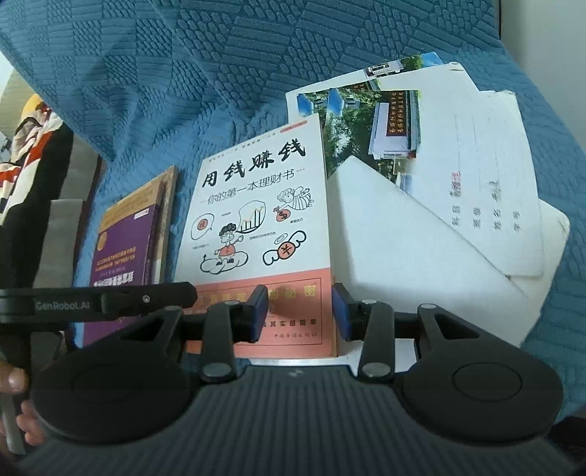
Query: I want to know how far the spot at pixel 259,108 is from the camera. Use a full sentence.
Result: In camera coordinates, the spot at pixel 259,108 has a depth of 30 cm.
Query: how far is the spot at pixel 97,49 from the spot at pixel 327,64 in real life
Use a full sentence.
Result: Between the spot at pixel 327,64 and the spot at pixel 97,49, the distance is 33 cm.
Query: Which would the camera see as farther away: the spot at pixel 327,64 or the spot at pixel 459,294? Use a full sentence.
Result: Comparing how far the spot at pixel 327,64 and the spot at pixel 459,294 are from the camera, the farther is the spot at pixel 327,64.
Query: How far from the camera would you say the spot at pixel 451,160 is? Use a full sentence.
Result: The spot at pixel 451,160 appears at a camera distance of 19 cm.
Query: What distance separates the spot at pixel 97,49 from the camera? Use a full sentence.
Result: The distance between the lens and the spot at pixel 97,49 is 24 cm.
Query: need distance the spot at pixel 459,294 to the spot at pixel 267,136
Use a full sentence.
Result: Measured in 3D, the distance from the spot at pixel 459,294 to the spot at pixel 267,136 is 22 cm.
